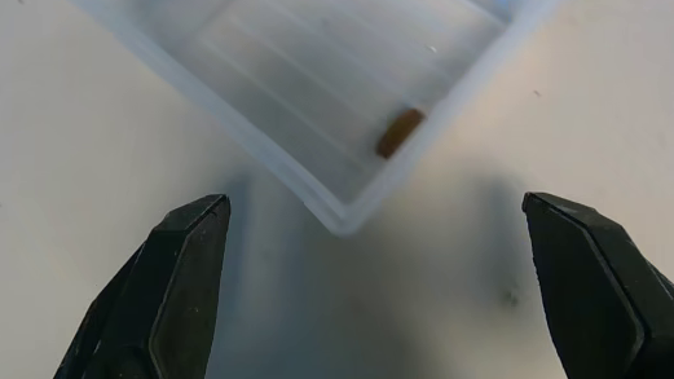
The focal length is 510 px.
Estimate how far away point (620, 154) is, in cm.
14.9
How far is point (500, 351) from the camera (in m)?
0.134
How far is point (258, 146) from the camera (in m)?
0.170
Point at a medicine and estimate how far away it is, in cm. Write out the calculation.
Pixel: (397, 131)
Opposite edges: (378, 154), (417, 109)
Size in pixels = √((417 - 378)² + (154 - 109)²) = 60 px
Real size ≈ 2.0 cm
Depth = focal length · real size / size in pixels = 510 · 2.0 / 60 = 17.0 cm
